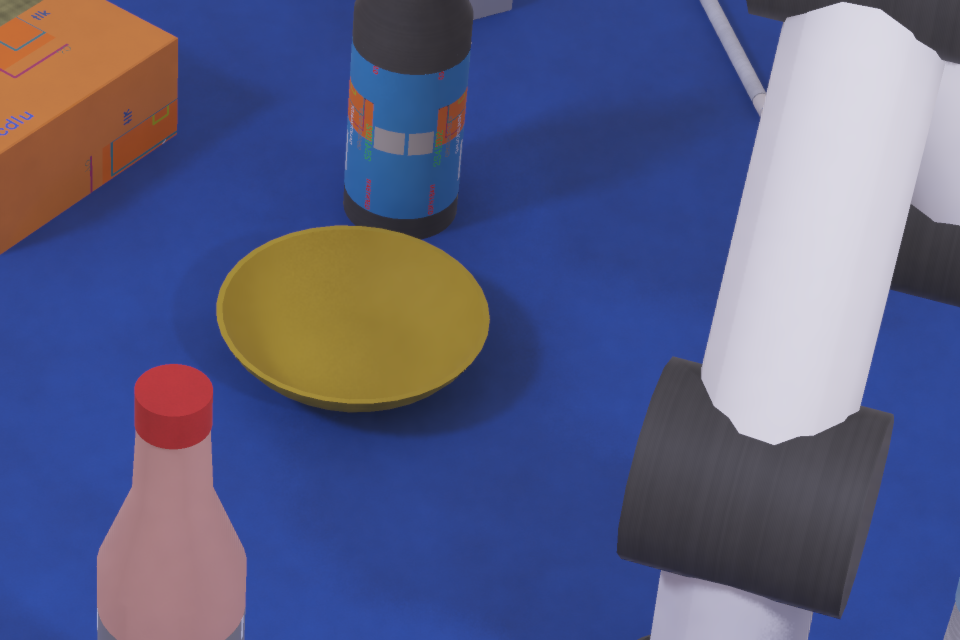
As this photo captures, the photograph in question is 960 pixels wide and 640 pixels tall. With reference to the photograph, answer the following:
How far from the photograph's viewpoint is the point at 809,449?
1.22m

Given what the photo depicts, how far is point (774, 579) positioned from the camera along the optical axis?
4.028ft

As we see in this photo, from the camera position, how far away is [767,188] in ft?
3.97

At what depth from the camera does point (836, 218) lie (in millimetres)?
1200

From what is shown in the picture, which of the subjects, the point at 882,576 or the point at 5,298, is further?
the point at 5,298

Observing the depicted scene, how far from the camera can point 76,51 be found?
162.7 centimetres

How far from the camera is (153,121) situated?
1.66m

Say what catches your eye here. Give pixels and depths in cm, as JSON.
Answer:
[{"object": "bowl", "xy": [352, 317], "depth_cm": 157.5}]

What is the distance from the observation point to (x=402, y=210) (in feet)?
5.30

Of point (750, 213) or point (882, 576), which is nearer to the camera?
point (750, 213)

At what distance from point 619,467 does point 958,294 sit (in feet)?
0.83

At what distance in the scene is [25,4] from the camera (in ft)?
9.59

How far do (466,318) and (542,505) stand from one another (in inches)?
4.69

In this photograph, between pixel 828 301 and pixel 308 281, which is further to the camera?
pixel 308 281

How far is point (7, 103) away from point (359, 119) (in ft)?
0.59

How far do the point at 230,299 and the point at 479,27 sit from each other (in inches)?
12.24

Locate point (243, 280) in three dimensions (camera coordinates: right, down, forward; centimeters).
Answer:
(-11.9, -2.0, 155.8)

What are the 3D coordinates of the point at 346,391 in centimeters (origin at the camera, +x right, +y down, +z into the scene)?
(-6.6, 3.5, 153.2)
